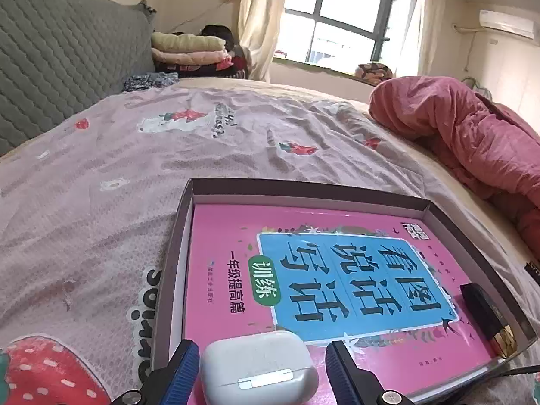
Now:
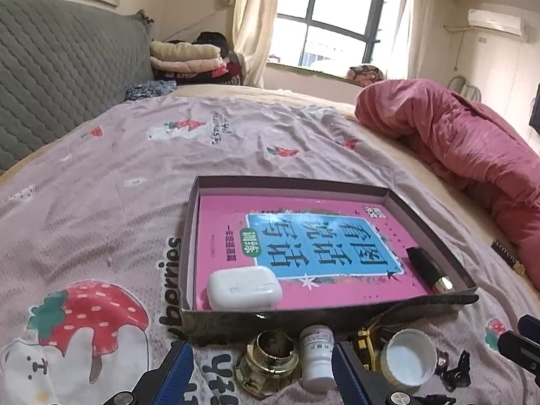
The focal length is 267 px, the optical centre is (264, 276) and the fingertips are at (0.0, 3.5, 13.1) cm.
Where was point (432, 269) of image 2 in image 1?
[493, 315]
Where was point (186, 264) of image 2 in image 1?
[169, 316]
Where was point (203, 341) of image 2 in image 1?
out of view
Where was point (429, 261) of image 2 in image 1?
[488, 305]
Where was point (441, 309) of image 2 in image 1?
[499, 368]
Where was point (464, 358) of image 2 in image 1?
out of view
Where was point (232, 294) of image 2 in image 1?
[243, 391]
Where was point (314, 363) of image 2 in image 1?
out of view
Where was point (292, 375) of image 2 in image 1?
out of view
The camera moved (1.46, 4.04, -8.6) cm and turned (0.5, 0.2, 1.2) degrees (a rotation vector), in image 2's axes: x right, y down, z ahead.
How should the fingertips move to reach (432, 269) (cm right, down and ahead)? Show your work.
Same point in image 1: (493, 315)
Lens distortion: too large to triangulate
Depth ≈ 25.4 cm
Right of the camera ≈ 18.7 cm
Down from the camera ≈ -0.9 cm
Offset = (right, down, depth) - fingertips = (18.7, -0.9, 25.4) - (0.0, 3.5, 13.1) = (18.7, -4.4, 12.3) cm
Between the fingers? no
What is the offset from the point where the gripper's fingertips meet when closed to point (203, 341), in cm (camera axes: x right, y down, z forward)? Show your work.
Same point in image 1: out of view, so can't triangulate
Depth ≈ 19.0 cm
Right of the camera ≈ -4.5 cm
Down from the camera ≈ 4.8 cm
Offset = (right, down, depth) - fingertips = (-4.5, 4.8, 19.0) - (0.0, 3.5, 13.1) = (-4.5, 1.3, 5.9) cm
Between the fingers? no
